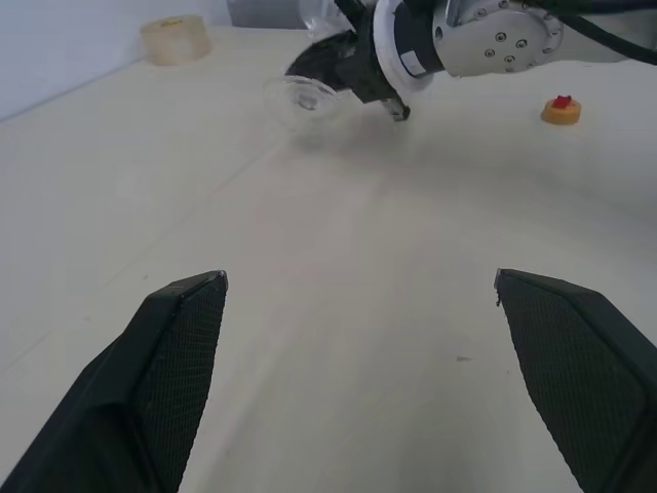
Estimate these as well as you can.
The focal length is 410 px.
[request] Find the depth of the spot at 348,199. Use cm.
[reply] 31.6 centimetres
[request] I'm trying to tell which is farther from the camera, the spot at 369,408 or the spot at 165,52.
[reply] the spot at 165,52
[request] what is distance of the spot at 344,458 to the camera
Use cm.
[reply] 17.6 centimetres
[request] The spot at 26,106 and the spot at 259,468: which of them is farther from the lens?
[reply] the spot at 26,106
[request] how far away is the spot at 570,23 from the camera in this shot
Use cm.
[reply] 21.2 centimetres
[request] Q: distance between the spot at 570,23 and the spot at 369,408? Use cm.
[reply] 22.7 centimetres
